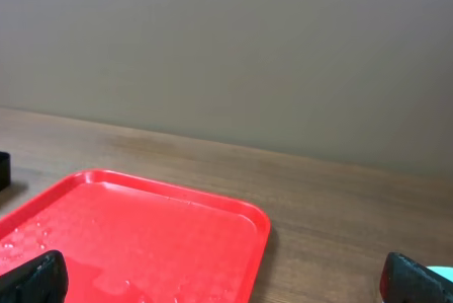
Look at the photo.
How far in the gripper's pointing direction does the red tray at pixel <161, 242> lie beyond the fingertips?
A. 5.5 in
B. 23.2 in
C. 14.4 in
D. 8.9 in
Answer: D
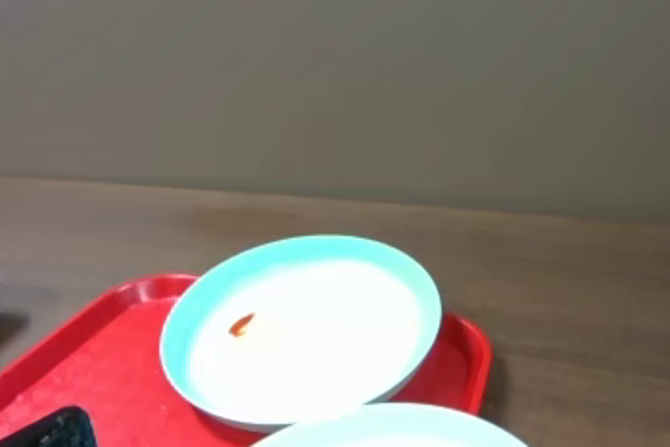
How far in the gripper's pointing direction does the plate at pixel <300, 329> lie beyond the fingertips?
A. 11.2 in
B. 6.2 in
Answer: A
